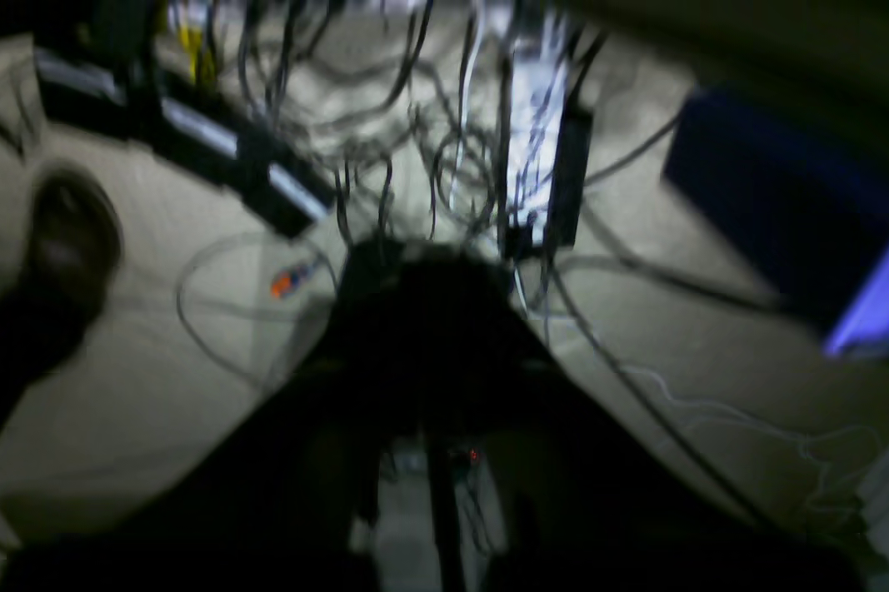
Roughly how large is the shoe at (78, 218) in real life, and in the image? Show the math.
Actual span ≈ 19.1 cm
Opposite edges: (65, 300), (86, 172)
Span in pixels = √((86 - 65)² + (300 - 172)²) = 130 px
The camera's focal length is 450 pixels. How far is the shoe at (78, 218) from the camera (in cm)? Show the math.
Distance from the camera = focal length · actual span / span in pixels = 450 · 19.1 / 130 = 66.1 cm
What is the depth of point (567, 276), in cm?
83.0
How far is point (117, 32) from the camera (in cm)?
49.3
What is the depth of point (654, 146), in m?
0.688
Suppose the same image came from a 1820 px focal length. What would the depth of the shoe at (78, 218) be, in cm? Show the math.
Distance from the camera = focal length · actual span / span in pixels = 1820 · 19.1 / 130 = 267.4 cm
